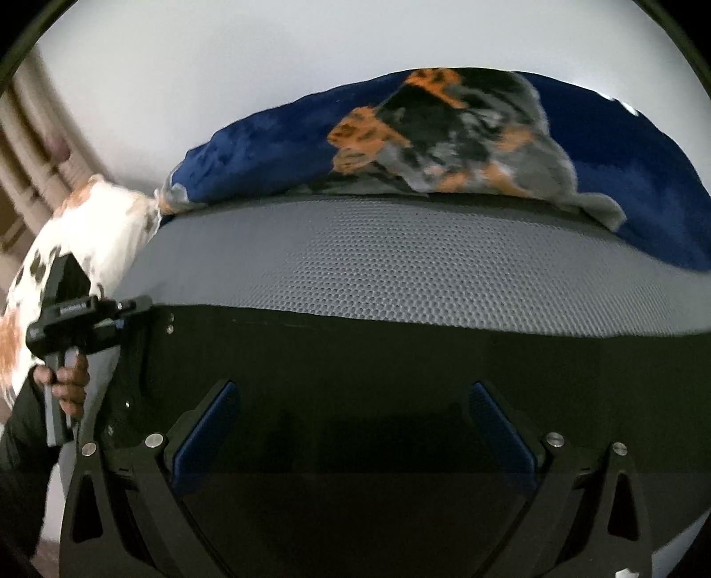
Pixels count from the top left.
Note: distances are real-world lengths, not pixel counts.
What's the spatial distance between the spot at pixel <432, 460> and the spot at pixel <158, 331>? approx. 29.0 cm
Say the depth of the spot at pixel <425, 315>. approx. 18.9 cm
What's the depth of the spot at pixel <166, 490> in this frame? approx. 4.5 cm
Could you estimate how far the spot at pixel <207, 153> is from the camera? approx. 29.4 cm
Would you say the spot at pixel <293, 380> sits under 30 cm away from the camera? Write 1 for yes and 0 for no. 1
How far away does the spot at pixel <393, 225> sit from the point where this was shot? approx. 24.4 cm
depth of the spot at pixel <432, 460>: approx. 13.6 cm
